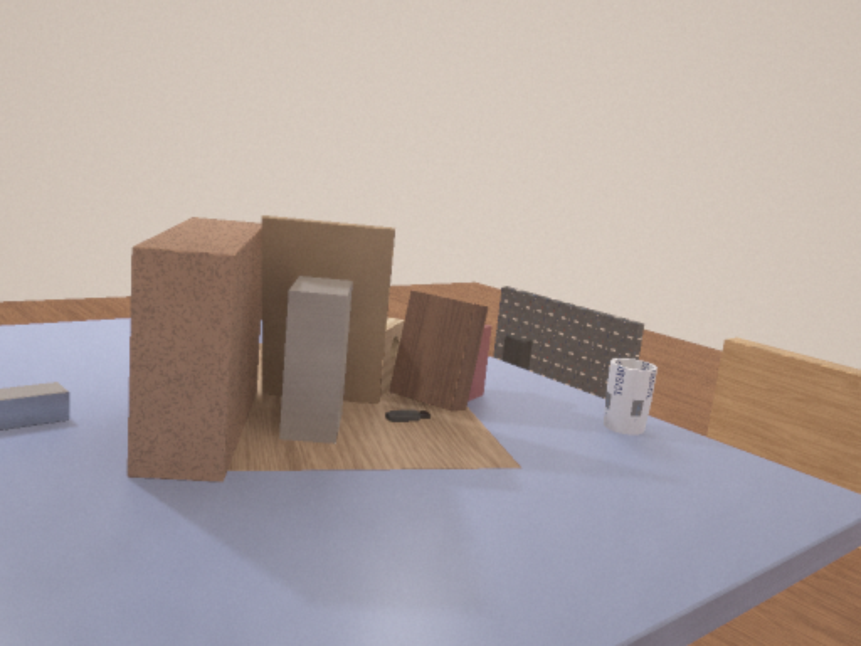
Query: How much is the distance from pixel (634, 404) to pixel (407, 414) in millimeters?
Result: about 229 millimeters
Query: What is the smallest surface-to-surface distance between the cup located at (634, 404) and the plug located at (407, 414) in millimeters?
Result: about 185 millimeters
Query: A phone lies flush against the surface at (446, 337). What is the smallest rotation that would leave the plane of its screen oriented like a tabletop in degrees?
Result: about 78 deg
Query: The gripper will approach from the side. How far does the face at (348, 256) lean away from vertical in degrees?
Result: about 18 deg
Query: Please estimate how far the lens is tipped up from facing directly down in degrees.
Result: about 78 deg
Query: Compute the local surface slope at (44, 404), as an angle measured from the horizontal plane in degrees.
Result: about 89 deg
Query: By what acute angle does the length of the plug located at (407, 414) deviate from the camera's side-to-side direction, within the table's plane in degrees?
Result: about 24 deg
